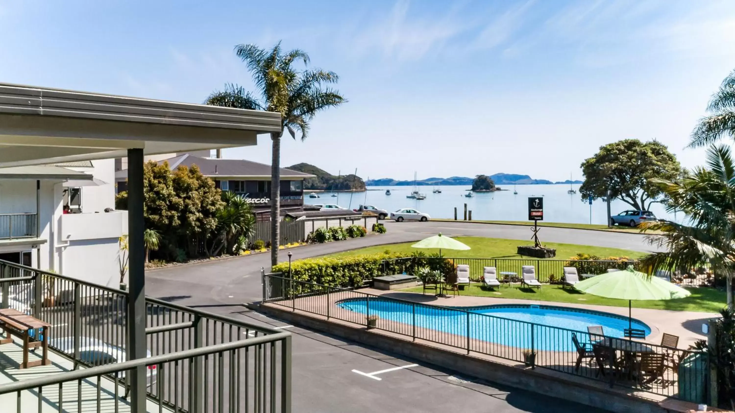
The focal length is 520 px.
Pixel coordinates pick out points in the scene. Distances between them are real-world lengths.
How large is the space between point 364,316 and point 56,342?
11.6 m

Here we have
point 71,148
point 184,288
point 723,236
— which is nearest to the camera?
point 71,148

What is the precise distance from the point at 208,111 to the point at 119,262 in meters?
22.5

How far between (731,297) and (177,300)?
766 inches

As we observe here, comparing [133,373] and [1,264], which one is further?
[1,264]

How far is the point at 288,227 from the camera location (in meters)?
38.1

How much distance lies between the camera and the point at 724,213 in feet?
40.5

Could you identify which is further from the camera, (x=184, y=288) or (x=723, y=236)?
(x=184, y=288)

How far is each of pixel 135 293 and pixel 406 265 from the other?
70.7 ft

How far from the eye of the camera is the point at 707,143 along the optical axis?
2558 centimetres

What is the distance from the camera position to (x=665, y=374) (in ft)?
42.5

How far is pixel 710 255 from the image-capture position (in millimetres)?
11188

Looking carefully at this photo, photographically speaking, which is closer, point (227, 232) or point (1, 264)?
point (1, 264)

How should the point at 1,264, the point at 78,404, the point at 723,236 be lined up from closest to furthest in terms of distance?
the point at 78,404 → the point at 1,264 → the point at 723,236

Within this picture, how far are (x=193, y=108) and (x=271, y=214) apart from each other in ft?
64.2

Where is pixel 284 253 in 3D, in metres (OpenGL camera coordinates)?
(-5.45, -3.06, -34.31)

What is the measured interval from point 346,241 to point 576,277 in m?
18.3

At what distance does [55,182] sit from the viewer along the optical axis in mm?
22125

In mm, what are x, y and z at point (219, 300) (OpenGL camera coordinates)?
(-6341, -4019, -22469)

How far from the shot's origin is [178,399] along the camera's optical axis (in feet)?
39.1

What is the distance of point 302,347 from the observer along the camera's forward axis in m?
16.1

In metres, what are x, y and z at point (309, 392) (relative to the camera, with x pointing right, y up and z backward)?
(-1.38, -4.40, -12.36)

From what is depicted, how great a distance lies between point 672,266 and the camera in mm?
11742
